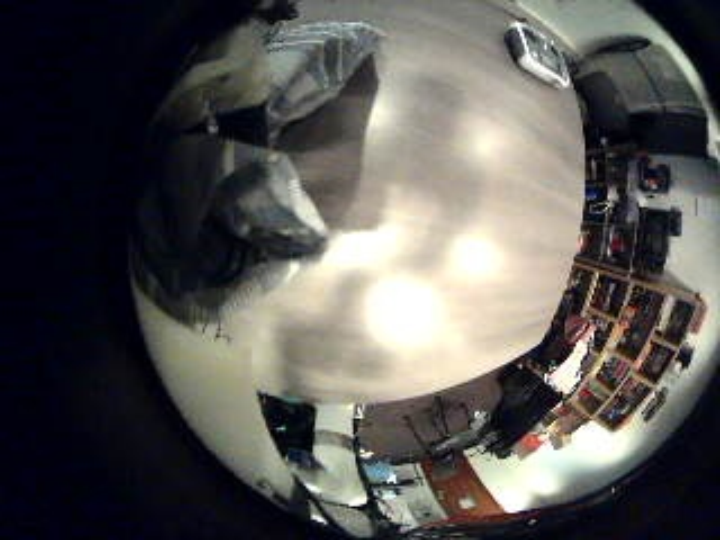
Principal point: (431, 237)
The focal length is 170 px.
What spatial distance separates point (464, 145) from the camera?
226 mm

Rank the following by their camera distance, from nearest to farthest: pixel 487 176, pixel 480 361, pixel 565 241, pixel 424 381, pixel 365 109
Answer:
pixel 365 109, pixel 487 176, pixel 424 381, pixel 480 361, pixel 565 241

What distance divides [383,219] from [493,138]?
21.5 cm

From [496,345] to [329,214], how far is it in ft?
1.285

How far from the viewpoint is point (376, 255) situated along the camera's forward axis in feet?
0.694

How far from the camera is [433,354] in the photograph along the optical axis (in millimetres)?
264

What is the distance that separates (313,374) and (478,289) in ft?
1.079

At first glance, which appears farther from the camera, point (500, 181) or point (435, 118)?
point (500, 181)

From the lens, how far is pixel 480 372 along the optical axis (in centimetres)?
31.5

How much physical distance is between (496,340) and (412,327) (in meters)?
0.194

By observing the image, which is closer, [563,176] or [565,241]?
[563,176]

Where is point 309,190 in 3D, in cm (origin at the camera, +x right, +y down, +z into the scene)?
(-15.0, -5.8, 17.4)

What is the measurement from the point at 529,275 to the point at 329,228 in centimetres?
35.7

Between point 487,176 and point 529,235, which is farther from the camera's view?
point 529,235

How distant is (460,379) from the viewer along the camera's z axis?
29.9 cm

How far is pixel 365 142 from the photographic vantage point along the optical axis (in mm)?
186

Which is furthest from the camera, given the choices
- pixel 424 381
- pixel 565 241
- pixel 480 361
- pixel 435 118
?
pixel 565 241

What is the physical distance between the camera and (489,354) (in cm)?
31.1

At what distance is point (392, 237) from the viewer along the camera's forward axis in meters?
0.215

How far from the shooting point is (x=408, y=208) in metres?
0.215

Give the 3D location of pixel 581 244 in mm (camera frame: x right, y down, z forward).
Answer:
(1597, 66, 1424)

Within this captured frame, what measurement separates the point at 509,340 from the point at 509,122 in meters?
0.447

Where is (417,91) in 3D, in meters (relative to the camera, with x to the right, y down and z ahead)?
(-0.021, -0.210, 0.192)
